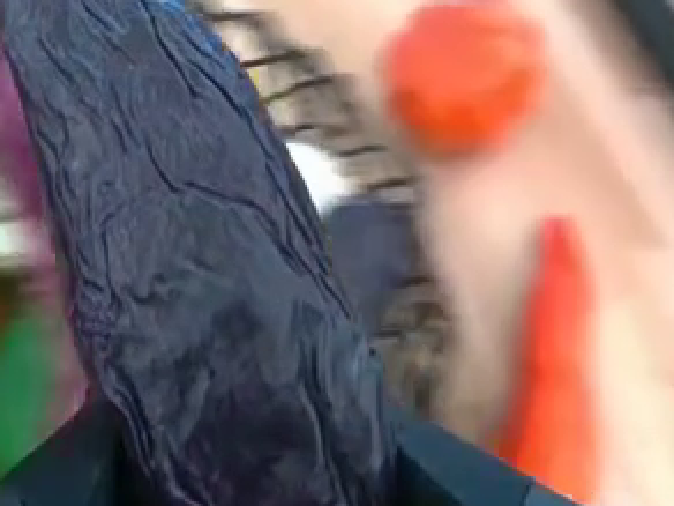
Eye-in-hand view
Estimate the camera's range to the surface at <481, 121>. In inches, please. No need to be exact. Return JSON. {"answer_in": 15}
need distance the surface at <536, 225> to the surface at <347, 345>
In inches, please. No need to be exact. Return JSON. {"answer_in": 13}
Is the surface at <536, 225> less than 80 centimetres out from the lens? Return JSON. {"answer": true}
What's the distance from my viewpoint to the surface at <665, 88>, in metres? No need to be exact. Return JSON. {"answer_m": 0.44}
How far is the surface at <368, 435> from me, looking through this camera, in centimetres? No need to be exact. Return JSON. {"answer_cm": 9}
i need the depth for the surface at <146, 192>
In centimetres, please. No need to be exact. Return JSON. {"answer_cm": 9}
